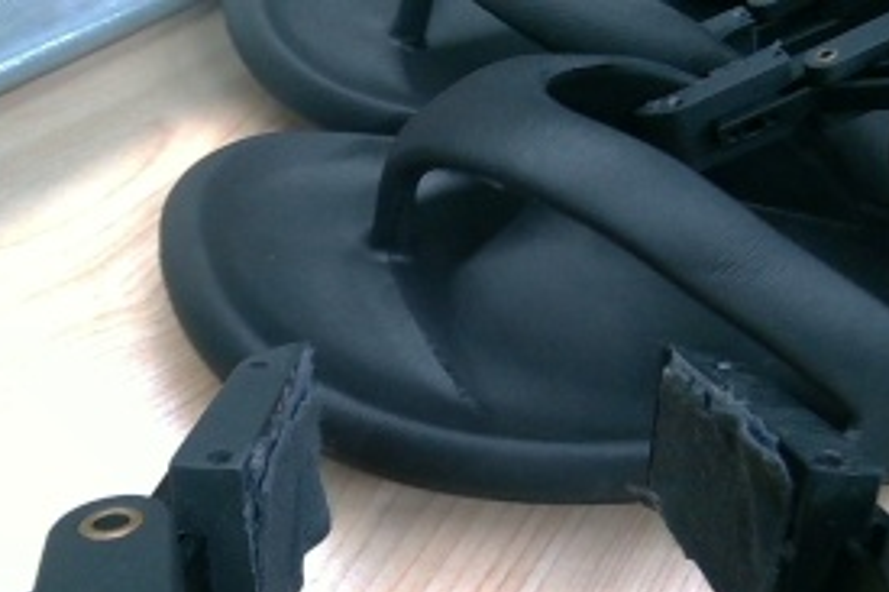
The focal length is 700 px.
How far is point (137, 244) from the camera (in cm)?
19.4
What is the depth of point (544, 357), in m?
0.176
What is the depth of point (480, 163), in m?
0.157
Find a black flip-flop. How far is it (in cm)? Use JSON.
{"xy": [489, 257], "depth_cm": 18.9}
